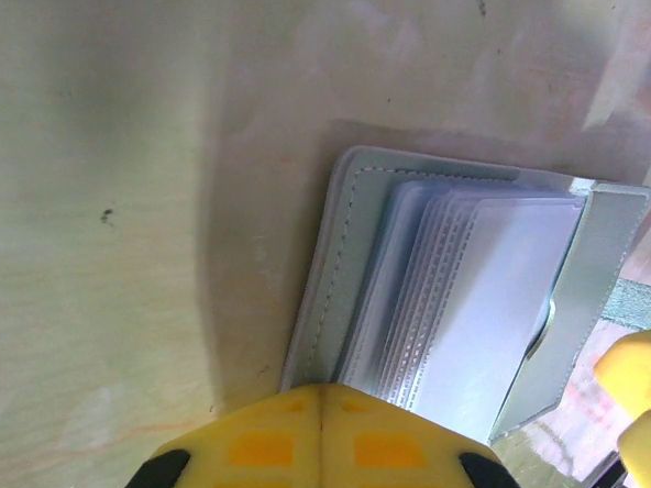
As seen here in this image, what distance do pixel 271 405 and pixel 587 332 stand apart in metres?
0.155

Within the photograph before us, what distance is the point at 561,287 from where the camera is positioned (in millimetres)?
148

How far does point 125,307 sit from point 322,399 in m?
0.040

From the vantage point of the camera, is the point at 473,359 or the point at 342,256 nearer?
the point at 342,256

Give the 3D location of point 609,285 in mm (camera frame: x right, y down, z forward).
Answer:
(115, 17, 176)

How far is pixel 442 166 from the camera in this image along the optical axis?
89 millimetres

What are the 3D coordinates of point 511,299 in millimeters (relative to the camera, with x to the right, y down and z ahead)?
(47, 14, 109)

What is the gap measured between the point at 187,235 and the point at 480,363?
8.3 cm

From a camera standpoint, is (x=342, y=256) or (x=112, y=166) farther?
(x=342, y=256)

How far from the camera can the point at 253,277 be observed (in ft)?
0.246

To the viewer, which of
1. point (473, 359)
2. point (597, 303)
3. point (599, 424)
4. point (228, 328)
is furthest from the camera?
point (599, 424)

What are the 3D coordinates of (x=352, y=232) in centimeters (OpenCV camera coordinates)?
(0.5, -0.2, 7.9)

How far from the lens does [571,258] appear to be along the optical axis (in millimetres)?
145

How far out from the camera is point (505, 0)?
0.088 metres

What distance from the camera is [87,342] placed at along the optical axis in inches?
2.40

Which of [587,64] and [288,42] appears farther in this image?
[587,64]

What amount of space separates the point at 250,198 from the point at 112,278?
23 mm

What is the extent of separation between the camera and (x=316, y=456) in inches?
2.47

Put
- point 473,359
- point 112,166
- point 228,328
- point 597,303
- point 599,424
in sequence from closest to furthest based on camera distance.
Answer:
point 112,166 < point 228,328 < point 473,359 < point 597,303 < point 599,424

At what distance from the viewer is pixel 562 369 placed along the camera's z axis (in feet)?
0.581

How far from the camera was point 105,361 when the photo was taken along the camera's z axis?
64mm

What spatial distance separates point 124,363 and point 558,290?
5.37 inches
